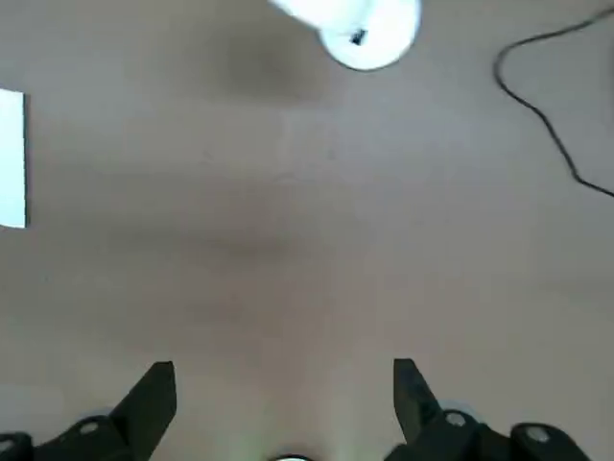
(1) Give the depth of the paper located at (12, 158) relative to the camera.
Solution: 58.6 centimeters
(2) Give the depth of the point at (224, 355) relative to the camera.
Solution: 64.1 centimeters
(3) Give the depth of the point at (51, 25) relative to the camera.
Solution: 54.2 centimeters
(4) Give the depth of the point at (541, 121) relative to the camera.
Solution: 53.1 centimeters
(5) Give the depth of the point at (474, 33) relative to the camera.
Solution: 51.3 centimeters
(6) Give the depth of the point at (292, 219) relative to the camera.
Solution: 58.4 centimeters
